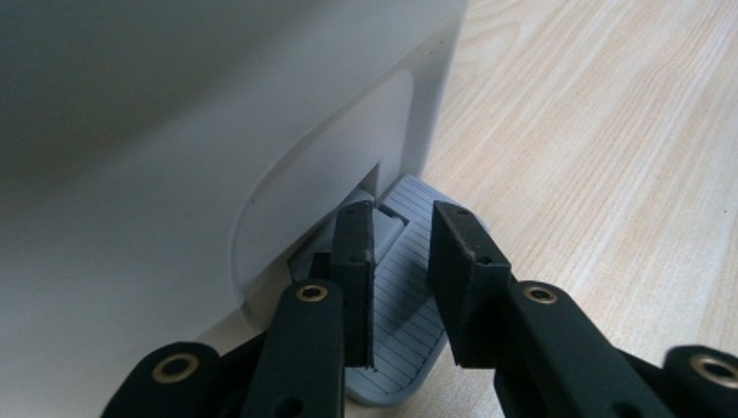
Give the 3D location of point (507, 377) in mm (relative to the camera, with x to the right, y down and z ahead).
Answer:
(24, 30, 66)

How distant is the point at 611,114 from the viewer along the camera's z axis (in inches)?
6.97

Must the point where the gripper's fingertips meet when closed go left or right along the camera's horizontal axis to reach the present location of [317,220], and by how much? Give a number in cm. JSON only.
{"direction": "left", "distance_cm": 2.1}

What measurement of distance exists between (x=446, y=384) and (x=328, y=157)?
70 millimetres

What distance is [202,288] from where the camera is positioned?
0.207 feet

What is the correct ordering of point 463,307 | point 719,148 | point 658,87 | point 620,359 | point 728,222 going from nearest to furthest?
point 620,359 < point 463,307 < point 728,222 < point 719,148 < point 658,87

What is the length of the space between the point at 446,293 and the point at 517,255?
0.192 ft

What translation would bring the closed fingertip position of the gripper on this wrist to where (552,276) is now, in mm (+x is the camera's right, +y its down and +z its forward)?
(52, 15, 12)

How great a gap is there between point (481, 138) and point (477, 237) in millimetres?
98

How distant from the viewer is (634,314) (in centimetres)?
11.8

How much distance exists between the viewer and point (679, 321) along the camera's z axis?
0.382 feet

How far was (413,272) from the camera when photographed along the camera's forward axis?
9.8 cm

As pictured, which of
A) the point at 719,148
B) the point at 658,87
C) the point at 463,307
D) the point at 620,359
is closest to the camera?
the point at 620,359

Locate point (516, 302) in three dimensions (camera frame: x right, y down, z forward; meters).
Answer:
(0.025, 0.016, 0.064)

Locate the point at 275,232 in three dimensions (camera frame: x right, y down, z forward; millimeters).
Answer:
(-18, 4, 73)

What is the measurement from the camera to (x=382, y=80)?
2.89 inches

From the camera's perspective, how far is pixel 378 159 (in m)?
0.10

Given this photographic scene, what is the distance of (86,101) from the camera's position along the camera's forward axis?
0.04 metres

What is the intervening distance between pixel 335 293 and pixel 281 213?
18 millimetres

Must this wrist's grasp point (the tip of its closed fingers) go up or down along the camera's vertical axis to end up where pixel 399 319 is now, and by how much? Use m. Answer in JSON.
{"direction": "down", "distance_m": 0.019}

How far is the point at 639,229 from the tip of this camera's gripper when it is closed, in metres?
0.09

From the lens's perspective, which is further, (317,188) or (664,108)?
(664,108)

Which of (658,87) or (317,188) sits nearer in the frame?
(317,188)

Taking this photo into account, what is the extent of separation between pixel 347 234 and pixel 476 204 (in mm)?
77

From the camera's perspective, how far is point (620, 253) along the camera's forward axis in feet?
0.43

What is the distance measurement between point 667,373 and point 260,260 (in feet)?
0.22

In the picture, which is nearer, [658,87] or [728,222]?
[728,222]
